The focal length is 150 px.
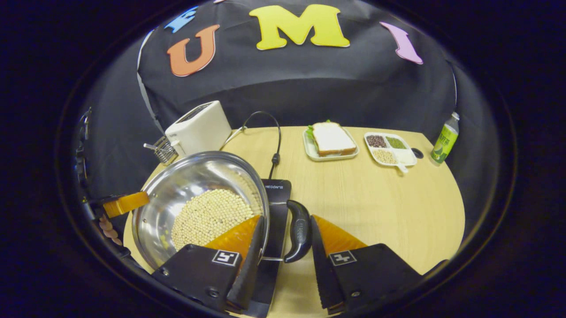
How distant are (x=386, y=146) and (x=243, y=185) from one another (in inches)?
16.86

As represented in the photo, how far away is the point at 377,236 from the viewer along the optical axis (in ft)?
0.65

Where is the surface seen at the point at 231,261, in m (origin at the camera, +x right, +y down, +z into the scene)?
(-0.032, 0.069, 0.063)

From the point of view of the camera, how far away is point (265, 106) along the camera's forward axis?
0.57 meters

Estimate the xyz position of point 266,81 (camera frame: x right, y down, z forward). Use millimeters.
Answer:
(-71, -365, 487)

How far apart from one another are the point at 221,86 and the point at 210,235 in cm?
61.5

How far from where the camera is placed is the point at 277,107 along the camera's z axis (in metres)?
0.57

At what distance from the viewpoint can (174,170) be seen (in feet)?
0.79

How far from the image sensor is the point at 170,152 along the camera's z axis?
0.44 meters

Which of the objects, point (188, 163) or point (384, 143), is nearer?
point (188, 163)

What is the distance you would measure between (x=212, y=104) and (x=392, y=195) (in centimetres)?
61.5

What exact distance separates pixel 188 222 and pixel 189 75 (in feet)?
2.23

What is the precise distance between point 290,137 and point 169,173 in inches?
15.12

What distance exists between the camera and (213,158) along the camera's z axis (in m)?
0.24

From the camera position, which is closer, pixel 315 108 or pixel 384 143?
pixel 384 143

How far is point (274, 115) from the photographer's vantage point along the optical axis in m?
0.60

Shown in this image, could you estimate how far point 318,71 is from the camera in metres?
0.44

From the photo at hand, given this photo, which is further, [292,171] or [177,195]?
[292,171]

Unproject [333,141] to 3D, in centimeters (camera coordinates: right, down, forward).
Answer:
(13.9, -6.7, 38.0)

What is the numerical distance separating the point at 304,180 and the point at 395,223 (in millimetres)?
248

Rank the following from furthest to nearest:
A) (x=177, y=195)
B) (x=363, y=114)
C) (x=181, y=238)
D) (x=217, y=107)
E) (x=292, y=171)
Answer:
(x=363, y=114) > (x=217, y=107) > (x=292, y=171) > (x=177, y=195) > (x=181, y=238)

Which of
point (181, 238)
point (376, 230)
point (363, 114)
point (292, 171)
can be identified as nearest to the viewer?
point (181, 238)

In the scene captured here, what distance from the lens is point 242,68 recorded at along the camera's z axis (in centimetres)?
44.0
